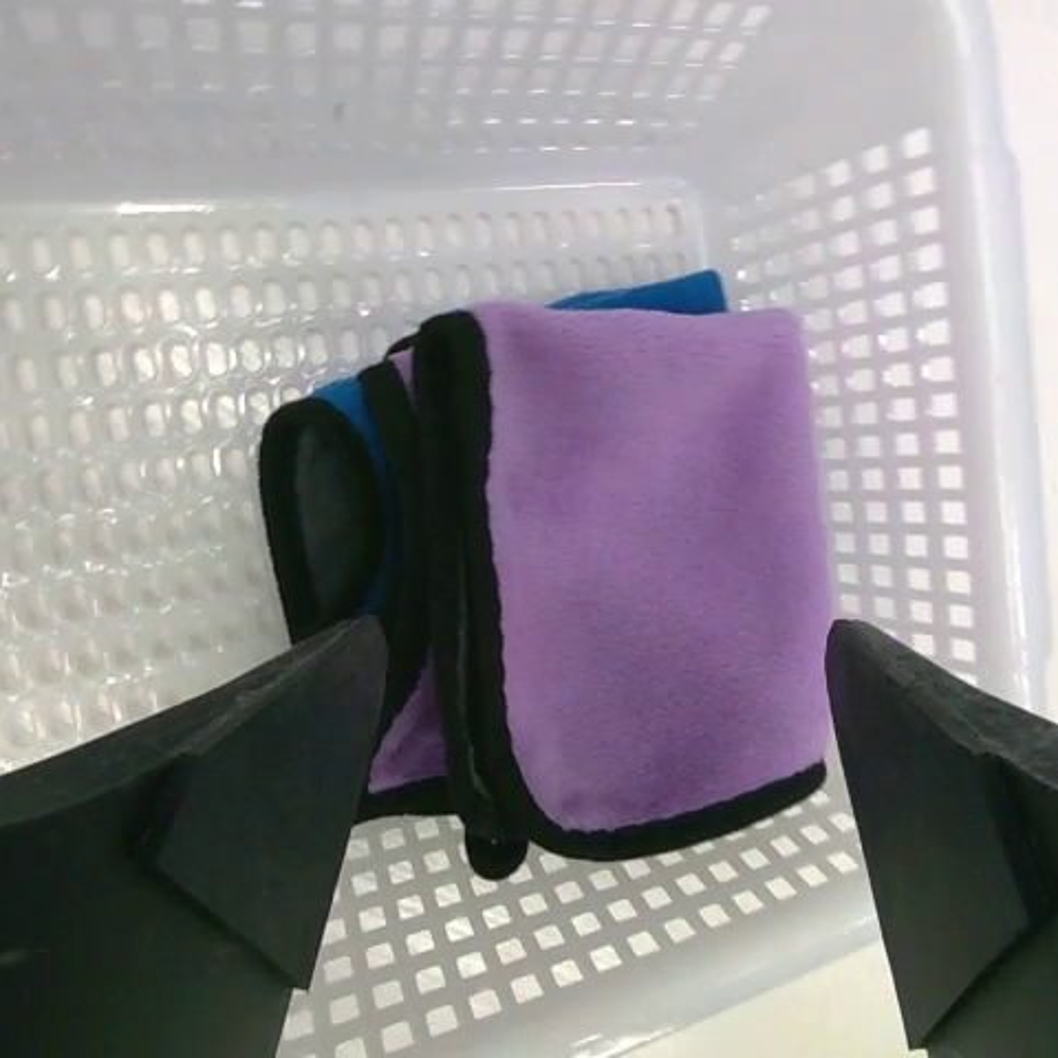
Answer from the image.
> How much is the width of the purple towel at [629, 611]?
1: 0.045 m
2: 0.072 m
3: 0.185 m
4: 0.115 m
4: 0.115 m
> Where along the depth axis is the white perforated basket at [199, 203], counting from the camera?
1: 0.246 m
2: 0.368 m
3: 0.550 m
1: 0.246 m
> Would you say the purple towel at [629, 611] or the blue cloth at [688, 296] is farther from the camera?
1: the blue cloth
2: the purple towel
1: the blue cloth
